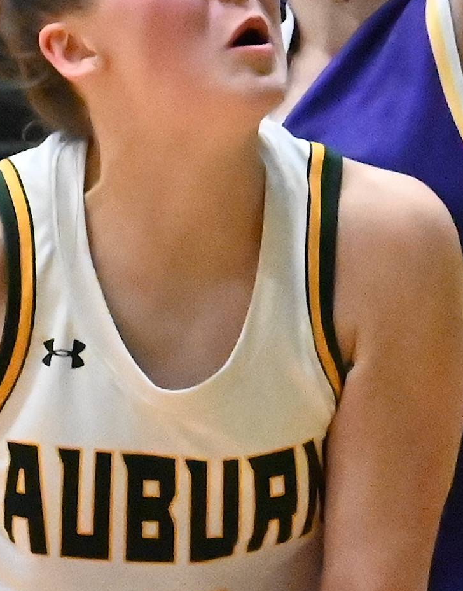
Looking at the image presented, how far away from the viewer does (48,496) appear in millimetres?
4682

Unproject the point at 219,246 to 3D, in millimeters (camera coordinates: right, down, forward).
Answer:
(-12, -49, 4824)

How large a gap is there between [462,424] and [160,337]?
1.03ft

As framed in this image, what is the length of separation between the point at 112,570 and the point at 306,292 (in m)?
0.33

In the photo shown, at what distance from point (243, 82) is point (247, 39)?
0.11 m

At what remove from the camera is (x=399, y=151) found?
5.20 meters

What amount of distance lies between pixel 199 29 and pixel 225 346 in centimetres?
34

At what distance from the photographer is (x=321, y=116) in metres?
5.43

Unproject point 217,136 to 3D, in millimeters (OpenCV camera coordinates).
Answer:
(-14, -153, 4649)

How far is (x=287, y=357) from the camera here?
471 cm

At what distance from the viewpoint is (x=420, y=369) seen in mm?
4704

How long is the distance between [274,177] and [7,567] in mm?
474

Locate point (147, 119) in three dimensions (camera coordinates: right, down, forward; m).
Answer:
(-0.08, -0.17, 4.72)

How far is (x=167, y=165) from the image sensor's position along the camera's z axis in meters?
4.78

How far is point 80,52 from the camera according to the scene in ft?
15.8

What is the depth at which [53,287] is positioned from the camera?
4.71m

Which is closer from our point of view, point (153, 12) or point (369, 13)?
point (153, 12)

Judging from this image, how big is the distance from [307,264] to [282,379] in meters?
0.12

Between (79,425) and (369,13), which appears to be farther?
(369,13)

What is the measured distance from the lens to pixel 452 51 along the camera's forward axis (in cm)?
521
